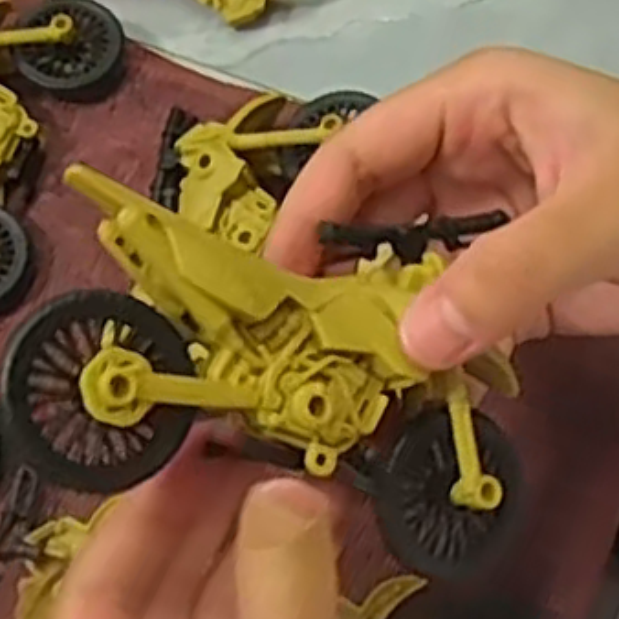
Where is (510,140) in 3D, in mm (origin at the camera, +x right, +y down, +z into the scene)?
(45, -38, 251)

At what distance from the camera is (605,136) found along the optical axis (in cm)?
24.1

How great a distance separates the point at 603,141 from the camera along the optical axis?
24.0 centimetres

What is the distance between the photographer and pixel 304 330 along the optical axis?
22.2cm

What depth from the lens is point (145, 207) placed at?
21.2 centimetres

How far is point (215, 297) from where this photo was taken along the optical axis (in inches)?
8.47

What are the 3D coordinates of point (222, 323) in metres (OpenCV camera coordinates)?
(-0.017, 0.003, 0.215)

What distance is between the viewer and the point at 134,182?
0.366 m

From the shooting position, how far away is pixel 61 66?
37.8cm

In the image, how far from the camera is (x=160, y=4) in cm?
39.9

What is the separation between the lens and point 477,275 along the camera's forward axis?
0.220 metres

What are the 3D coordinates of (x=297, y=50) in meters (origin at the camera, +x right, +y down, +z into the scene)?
(-0.004, -0.092, 0.396)

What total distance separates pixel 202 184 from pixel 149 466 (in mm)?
145
